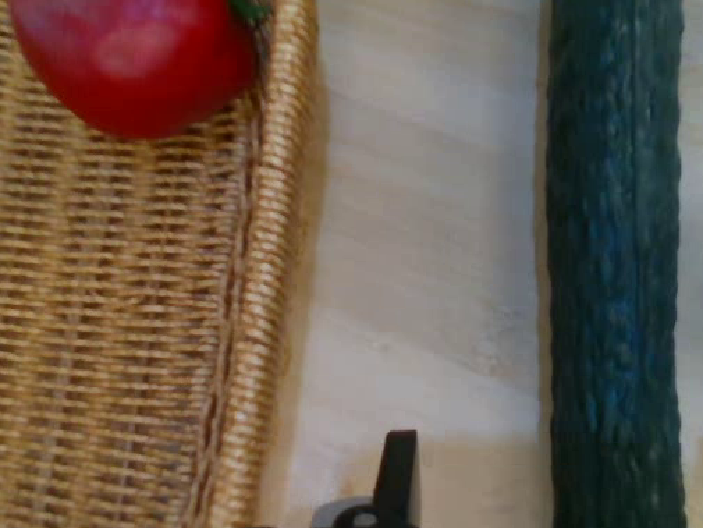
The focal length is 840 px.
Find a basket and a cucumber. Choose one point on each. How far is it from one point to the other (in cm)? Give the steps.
Basket: at (146, 254), depth ≈ 29.6 cm
Cucumber: at (617, 24), depth ≈ 24.3 cm
Offset in the image plane ≈ 16.6 cm
Depth offset = 29.6 − 24.3 = 5.3 cm
Total distance = √(offset in the image plane² + depth offset²) = √(16.6² + 5.3²) = 17.4 cm
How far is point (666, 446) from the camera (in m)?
0.230
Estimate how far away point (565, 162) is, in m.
0.247
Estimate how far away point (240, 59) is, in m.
0.263
